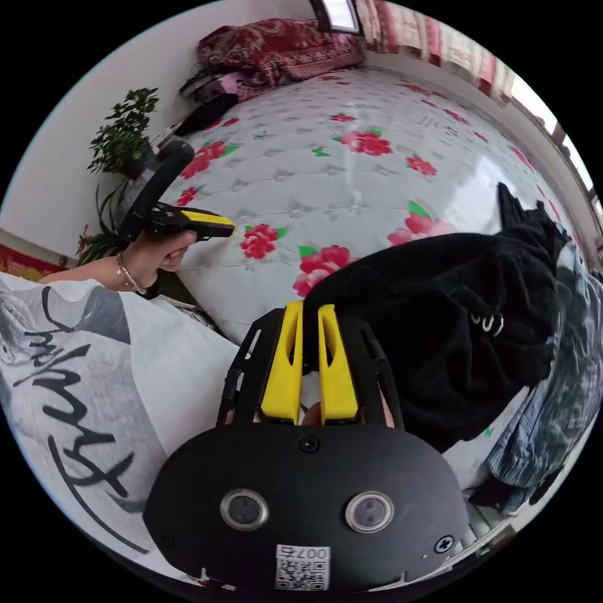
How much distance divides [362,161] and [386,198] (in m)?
0.145

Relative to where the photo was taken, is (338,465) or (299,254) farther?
(299,254)

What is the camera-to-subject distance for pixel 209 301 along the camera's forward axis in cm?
36.4

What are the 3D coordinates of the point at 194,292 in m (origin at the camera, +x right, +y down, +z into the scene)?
(-0.263, -0.037, 0.380)

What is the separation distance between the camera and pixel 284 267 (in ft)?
1.130

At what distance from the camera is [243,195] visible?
15.83 inches

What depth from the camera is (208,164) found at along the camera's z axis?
470 millimetres

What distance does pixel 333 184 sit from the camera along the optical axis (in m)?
0.362

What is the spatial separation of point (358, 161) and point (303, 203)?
0.213 metres

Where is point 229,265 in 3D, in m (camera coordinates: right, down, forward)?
(-0.163, -0.094, 0.365)

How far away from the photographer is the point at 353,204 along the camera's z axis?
1.133ft

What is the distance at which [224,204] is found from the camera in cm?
40.8

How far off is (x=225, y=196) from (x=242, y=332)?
386mm

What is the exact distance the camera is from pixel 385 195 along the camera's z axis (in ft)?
1.101

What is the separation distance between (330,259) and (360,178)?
240 mm

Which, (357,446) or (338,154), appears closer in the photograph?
(357,446)

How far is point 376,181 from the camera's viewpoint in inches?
13.57

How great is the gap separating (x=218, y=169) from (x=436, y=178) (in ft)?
2.222

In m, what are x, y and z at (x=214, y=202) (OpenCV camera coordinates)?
(-0.255, -0.301, 0.417)

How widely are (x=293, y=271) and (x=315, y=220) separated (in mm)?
126

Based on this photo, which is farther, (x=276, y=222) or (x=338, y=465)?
(x=276, y=222)
